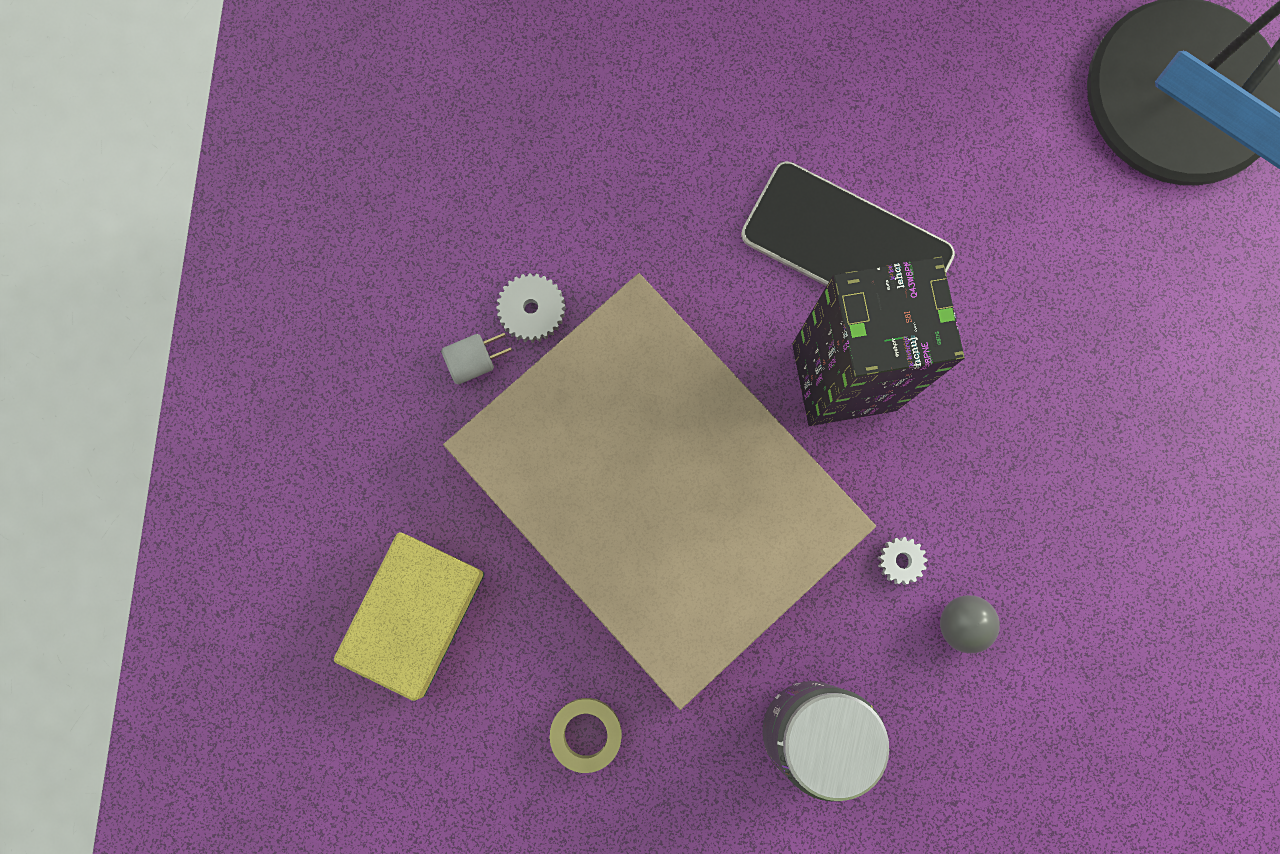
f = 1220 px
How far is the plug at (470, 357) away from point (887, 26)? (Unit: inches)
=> Roughly 17.2in.
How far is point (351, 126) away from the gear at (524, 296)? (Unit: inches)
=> Roughly 8.0in.
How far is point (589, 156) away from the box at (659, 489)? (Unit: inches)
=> Roughly 11.1in.
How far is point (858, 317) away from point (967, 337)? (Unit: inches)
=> Roughly 9.2in.
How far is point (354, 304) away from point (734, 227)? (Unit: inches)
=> Roughly 12.1in.
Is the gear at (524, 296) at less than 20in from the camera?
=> Nope
